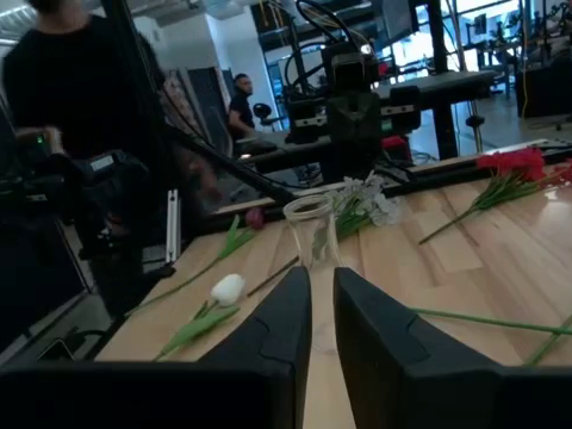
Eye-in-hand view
Identify whether the stem near (539,353) is left or right of the gripper in the image.
[a] left
[b] right
b
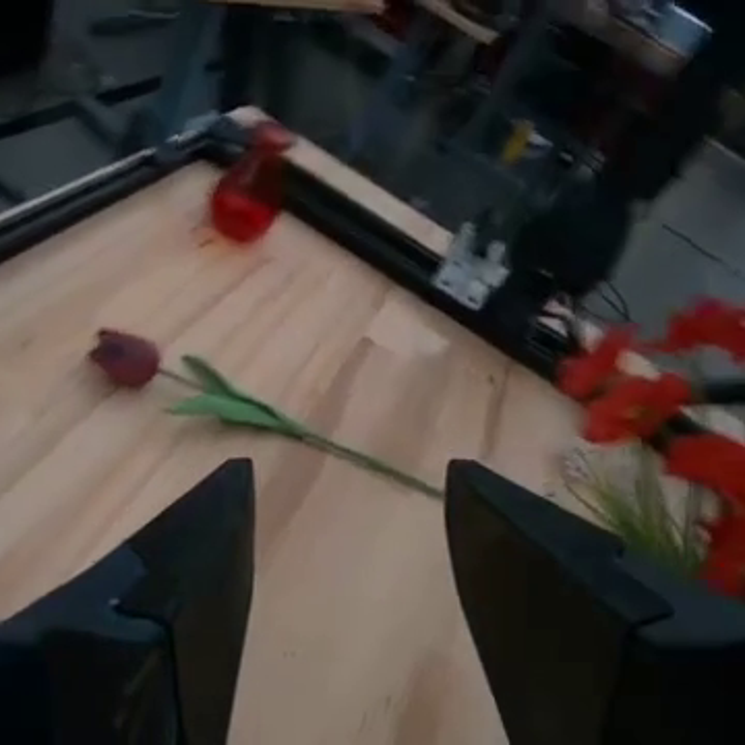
Identify whether the red flower near (125,354) is left or right of the gripper in the image.
[a] right
[b] left
b
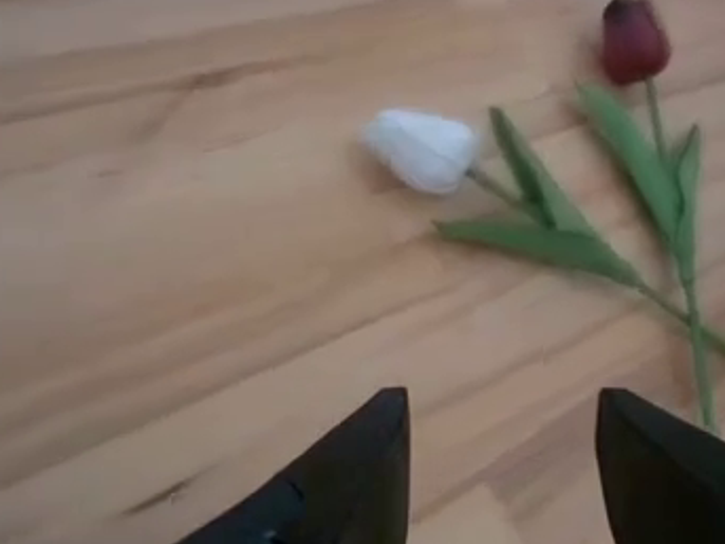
Identify whether the maroon tulip near (637,51) is left or right of the gripper in the image.
[a] right
[b] left
a
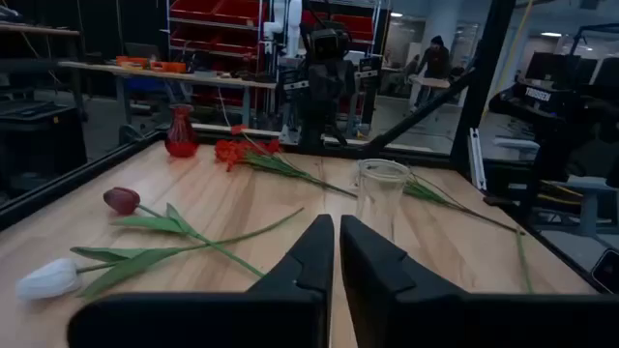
Identify whether the red flower near (121,197) is left or right of the gripper in the image.
[a] right
[b] left
b
